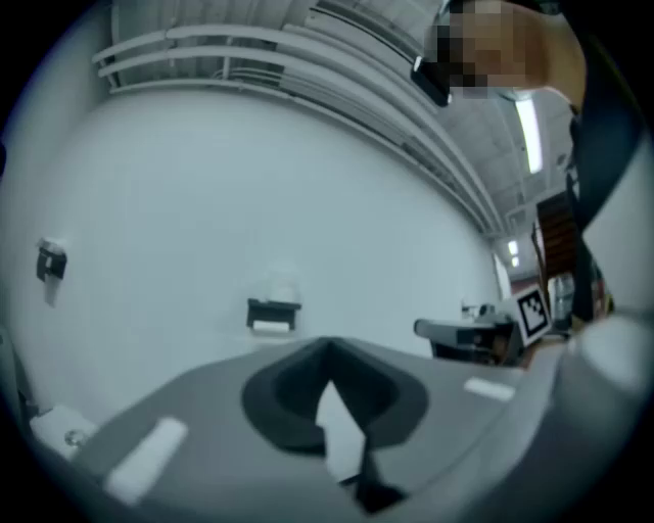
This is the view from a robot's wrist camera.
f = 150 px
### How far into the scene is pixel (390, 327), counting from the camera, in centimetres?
Approximately 75.3 cm.

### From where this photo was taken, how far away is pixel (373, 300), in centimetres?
Approximately 74.0 cm.

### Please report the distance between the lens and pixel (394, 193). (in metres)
Approximately 1.132 m.

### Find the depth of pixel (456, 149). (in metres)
Approximately 1.172 m.

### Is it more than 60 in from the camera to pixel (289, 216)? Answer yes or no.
No.

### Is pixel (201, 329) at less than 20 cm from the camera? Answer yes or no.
No.

